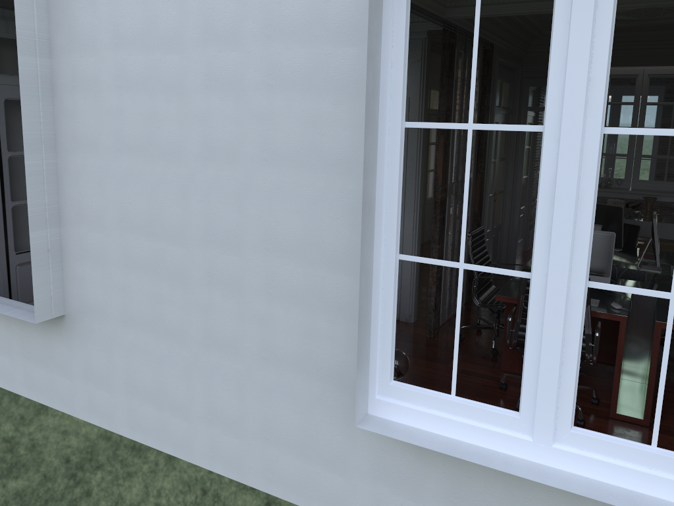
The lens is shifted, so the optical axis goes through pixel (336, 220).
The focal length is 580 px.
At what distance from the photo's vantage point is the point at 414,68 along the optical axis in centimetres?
537

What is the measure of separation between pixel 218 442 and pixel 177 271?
3.21 feet

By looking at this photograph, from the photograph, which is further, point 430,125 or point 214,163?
point 214,163

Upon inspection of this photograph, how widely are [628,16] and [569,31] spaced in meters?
4.25

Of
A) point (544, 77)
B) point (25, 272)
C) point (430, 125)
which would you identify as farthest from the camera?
point (544, 77)

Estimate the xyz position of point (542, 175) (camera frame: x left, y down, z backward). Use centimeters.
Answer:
(-74, -16, -210)

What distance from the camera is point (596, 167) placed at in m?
2.01

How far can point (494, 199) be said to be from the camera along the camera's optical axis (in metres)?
7.06

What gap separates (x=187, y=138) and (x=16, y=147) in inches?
127

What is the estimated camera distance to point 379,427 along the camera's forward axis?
2467 mm

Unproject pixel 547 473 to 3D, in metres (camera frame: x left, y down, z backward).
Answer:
(-0.79, 0.94, -2.18)

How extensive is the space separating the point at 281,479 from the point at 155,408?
36.2 inches

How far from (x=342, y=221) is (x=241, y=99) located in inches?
31.2

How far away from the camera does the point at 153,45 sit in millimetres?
3076

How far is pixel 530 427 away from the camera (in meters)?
2.25

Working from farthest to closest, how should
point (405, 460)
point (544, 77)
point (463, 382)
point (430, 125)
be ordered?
point (544, 77)
point (463, 382)
point (405, 460)
point (430, 125)

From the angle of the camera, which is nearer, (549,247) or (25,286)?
(549,247)

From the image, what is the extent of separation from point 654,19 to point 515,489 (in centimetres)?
504

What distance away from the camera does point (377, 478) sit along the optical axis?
277 cm

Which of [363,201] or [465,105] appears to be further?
[465,105]

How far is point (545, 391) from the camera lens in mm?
2189

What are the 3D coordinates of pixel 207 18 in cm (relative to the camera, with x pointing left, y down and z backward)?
(64, -100, -288)

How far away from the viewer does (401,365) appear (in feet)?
13.9
